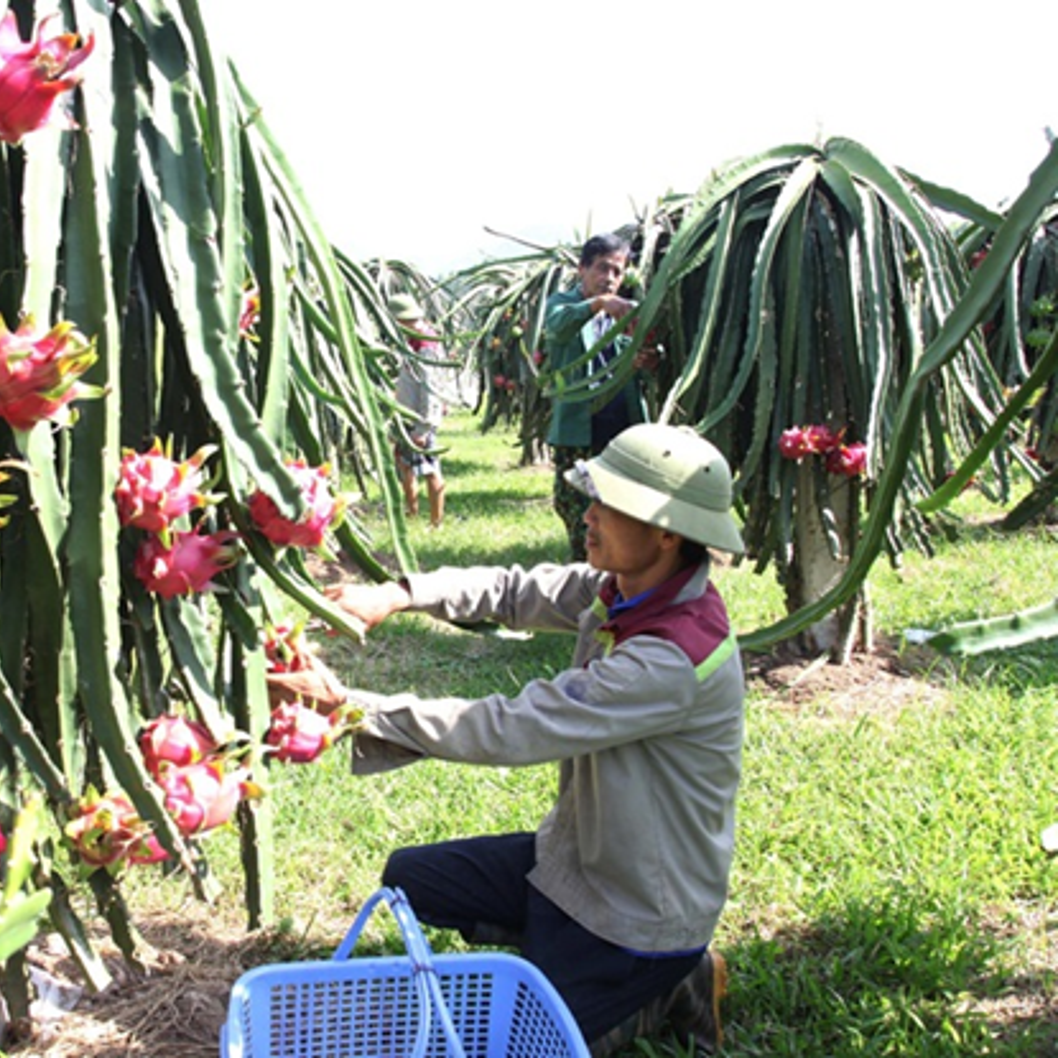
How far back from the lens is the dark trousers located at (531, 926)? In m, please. 3.15 meters
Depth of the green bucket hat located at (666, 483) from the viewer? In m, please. 3.00 meters
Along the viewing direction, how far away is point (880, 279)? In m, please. 4.57 meters
